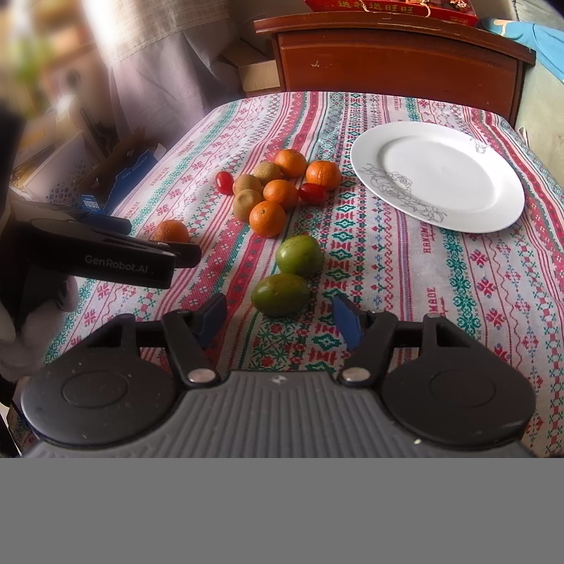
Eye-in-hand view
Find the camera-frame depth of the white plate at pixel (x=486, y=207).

about 193 mm

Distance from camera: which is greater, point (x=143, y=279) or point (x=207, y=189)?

point (x=207, y=189)

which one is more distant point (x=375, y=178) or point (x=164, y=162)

point (x=164, y=162)

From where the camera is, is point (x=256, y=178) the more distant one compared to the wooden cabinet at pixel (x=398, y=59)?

no

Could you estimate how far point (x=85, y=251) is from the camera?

about 103 mm

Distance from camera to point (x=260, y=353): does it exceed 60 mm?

yes

